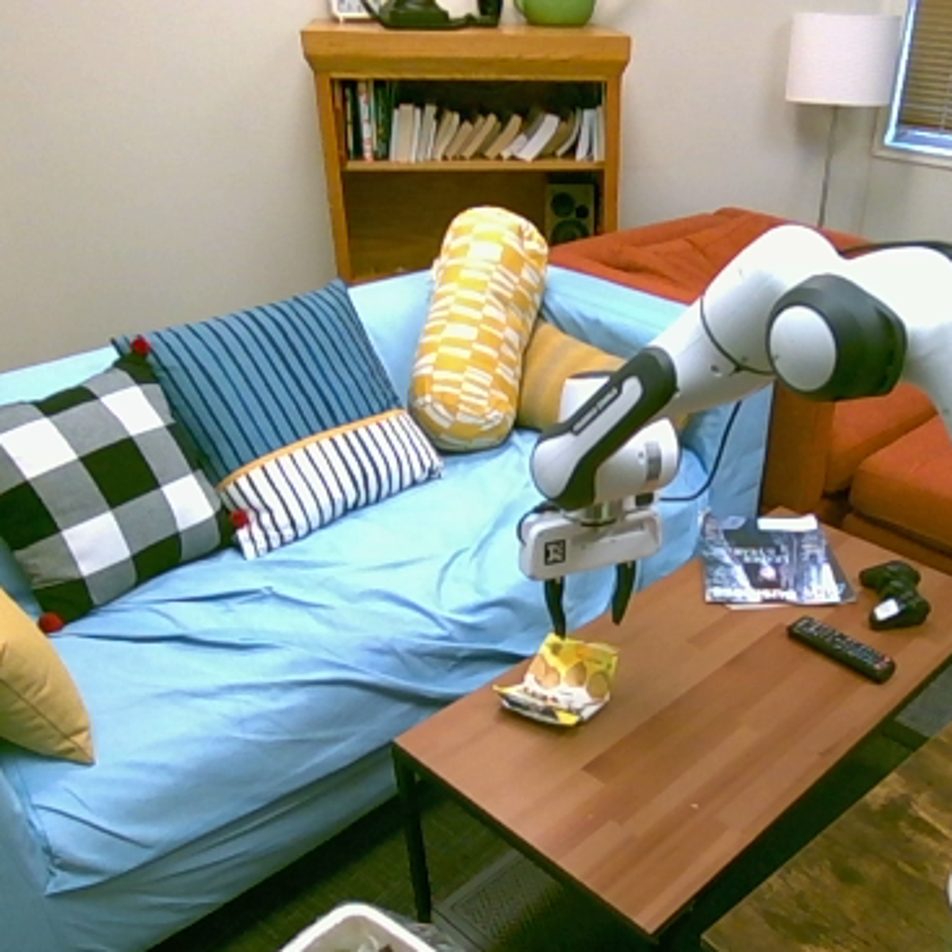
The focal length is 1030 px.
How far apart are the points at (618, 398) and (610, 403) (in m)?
0.01
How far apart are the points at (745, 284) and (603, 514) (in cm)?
42.0
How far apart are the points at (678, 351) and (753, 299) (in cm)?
10.4
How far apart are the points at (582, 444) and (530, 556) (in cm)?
22.7
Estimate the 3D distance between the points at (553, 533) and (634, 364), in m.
0.32
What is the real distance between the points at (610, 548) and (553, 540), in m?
0.09
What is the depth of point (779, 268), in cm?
89.9
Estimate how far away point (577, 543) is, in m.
1.32
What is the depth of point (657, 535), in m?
1.37
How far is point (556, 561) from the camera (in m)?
1.31
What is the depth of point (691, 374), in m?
1.00
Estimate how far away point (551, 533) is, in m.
1.29
